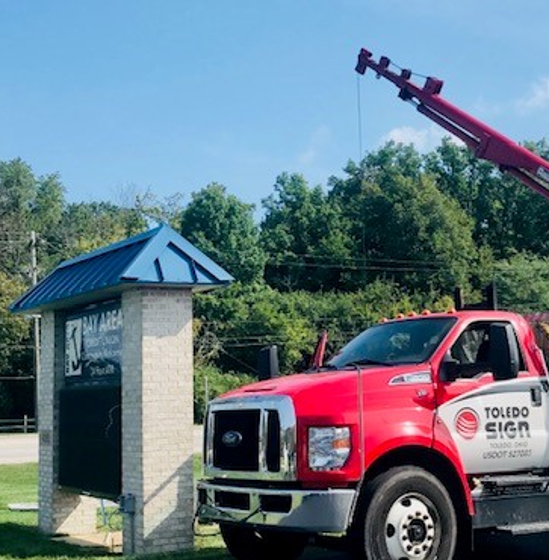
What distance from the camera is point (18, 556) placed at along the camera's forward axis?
1126 centimetres

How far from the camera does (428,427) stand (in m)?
8.75

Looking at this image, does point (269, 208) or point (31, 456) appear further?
point (269, 208)

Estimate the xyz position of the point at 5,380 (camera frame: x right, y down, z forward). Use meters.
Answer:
(-16.13, 6.01, 60.84)

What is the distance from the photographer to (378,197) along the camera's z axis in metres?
73.0

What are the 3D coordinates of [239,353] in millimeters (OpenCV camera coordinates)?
(-2053, 4338, 59624)

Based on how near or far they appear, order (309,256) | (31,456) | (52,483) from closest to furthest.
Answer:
(52,483) → (31,456) → (309,256)

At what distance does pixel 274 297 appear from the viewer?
2485 inches

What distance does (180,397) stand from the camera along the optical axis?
435 inches

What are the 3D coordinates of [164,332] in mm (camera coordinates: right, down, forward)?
(-1212, 571, 11067)

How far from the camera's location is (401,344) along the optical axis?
9634 millimetres

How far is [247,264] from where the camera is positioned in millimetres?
66130

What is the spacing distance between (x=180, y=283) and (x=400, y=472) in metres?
3.55

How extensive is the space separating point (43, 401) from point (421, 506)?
262 inches

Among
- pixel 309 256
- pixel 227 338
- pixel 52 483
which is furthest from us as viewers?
pixel 309 256

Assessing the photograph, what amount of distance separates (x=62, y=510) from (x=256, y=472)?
519cm

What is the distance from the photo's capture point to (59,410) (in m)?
13.2

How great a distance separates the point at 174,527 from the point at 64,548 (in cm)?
179

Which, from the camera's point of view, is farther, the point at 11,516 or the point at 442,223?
the point at 442,223

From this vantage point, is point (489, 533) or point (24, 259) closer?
point (489, 533)

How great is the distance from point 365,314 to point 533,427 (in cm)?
5421

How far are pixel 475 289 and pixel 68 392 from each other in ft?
191

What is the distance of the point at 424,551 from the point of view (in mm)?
8506
